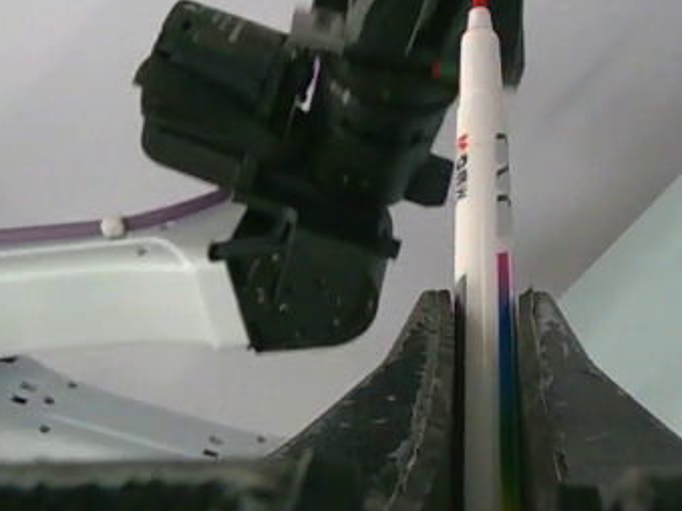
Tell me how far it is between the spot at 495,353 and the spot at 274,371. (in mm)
728 millimetres
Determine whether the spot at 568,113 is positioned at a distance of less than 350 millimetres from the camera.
no
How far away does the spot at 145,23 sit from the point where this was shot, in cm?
72.4 centimetres
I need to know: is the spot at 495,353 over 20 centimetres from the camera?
no
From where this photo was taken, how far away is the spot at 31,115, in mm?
743 millimetres
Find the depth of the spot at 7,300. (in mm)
442 millimetres
